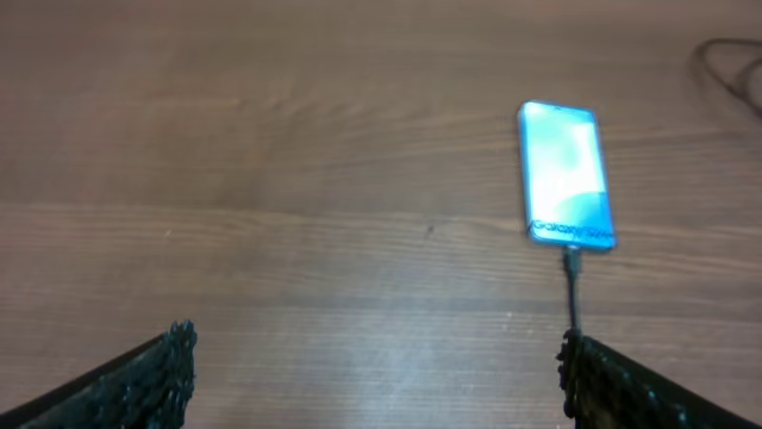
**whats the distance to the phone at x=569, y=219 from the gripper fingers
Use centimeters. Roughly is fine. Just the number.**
29

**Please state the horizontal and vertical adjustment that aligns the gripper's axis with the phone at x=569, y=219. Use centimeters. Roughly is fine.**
16 to the right, then 8 down

